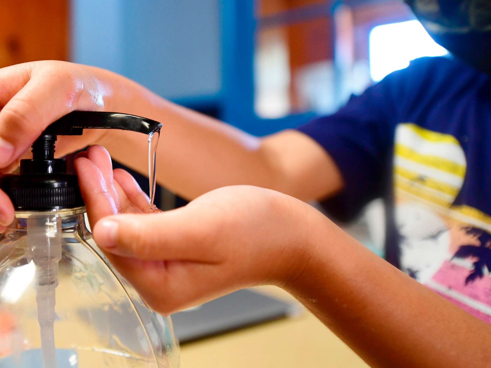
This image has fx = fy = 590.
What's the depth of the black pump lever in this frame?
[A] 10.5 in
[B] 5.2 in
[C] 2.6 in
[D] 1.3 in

A

